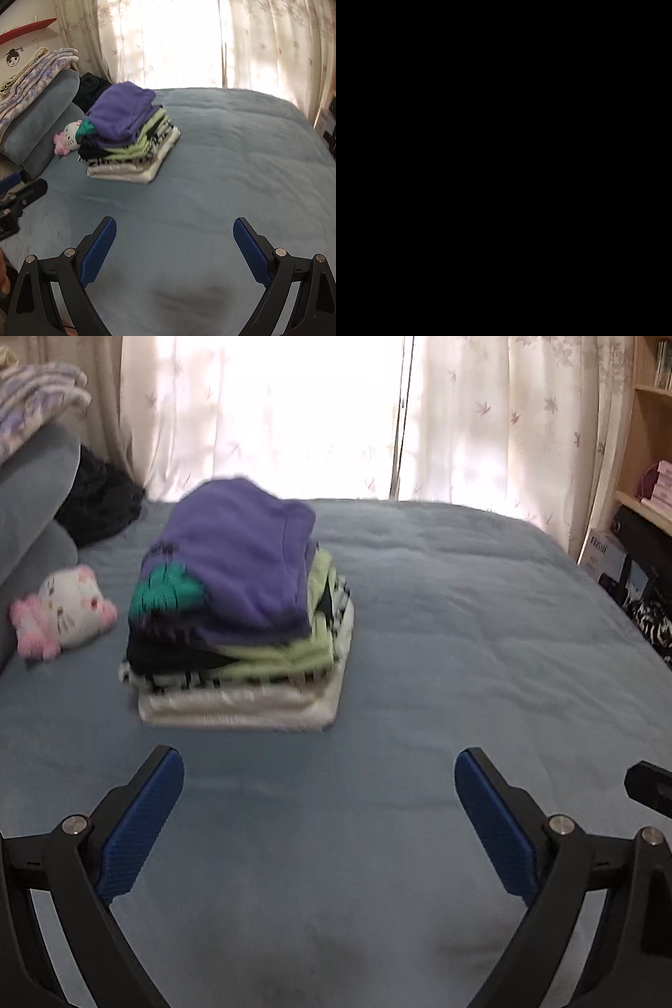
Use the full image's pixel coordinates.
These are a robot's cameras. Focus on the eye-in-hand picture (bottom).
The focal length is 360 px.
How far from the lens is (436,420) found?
127.7 cm

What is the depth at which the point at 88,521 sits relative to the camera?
1.035 m

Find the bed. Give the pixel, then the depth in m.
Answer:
[449,637], 0.796 m

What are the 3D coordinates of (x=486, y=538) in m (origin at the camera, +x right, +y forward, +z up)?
(0.581, 1.244, 0.502)

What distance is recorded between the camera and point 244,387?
118.0cm

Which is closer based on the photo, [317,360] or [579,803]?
[579,803]

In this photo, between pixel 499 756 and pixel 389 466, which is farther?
pixel 389 466

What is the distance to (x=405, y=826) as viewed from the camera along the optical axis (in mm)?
479

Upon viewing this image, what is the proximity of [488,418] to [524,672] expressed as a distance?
126.0 cm

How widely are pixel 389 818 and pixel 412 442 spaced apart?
152.1 cm

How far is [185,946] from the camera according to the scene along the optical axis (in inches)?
12.86

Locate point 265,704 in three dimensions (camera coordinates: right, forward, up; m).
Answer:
(-0.113, 0.582, -0.053)

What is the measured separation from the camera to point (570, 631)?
846 mm

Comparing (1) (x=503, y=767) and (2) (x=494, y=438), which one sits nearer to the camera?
(1) (x=503, y=767)

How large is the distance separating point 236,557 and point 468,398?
1.430 meters

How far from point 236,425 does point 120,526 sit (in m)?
0.676

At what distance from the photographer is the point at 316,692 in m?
0.586

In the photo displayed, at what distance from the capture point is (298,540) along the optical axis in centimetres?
58.7

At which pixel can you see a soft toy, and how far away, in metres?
[64,613], 0.645 metres
